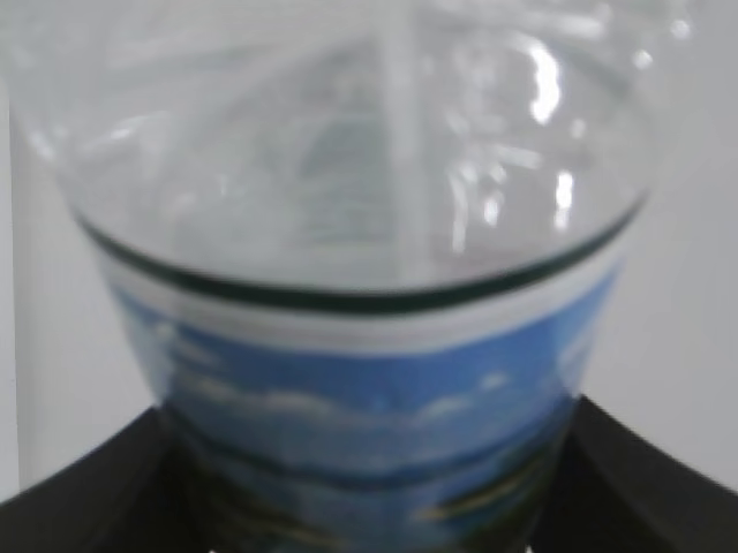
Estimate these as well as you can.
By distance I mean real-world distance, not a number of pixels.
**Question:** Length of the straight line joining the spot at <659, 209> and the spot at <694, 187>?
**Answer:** 2.2 cm

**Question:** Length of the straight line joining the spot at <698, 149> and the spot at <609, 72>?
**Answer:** 8.1 cm

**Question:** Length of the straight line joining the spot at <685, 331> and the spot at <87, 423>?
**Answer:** 38.9 cm

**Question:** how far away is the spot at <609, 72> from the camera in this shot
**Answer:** 37.5 cm

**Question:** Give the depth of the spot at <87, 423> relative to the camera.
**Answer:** 38.8 cm

